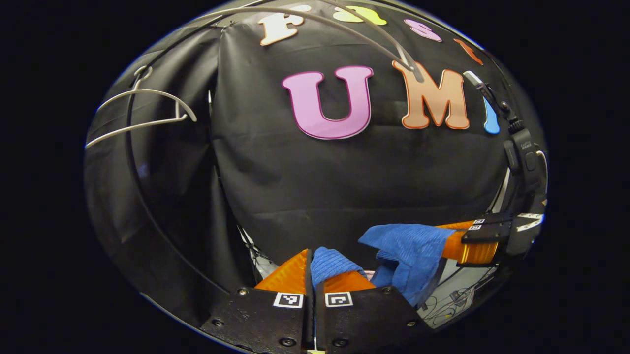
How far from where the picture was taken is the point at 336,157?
518mm

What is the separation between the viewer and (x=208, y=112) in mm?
521

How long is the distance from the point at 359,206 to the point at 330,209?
110 mm

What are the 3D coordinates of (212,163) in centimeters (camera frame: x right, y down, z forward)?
(-44.8, -7.8, 58.9)

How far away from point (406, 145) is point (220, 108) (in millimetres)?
738

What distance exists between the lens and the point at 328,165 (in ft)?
1.738

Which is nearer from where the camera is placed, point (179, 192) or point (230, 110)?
point (179, 192)

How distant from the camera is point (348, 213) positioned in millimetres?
567

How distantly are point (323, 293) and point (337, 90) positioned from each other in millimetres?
549

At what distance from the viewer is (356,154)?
0.502 meters

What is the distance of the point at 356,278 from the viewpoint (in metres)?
0.087

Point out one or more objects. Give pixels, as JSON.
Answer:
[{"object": "blue garment", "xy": [403, 246]}]

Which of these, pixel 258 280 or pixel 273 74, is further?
pixel 258 280

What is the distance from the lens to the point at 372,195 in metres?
0.534

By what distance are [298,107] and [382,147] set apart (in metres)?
0.321

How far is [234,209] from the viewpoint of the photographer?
0.651 metres

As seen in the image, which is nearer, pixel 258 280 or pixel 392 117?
pixel 392 117

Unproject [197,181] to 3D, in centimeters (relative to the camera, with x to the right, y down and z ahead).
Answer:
(-46.0, 0.7, 50.1)
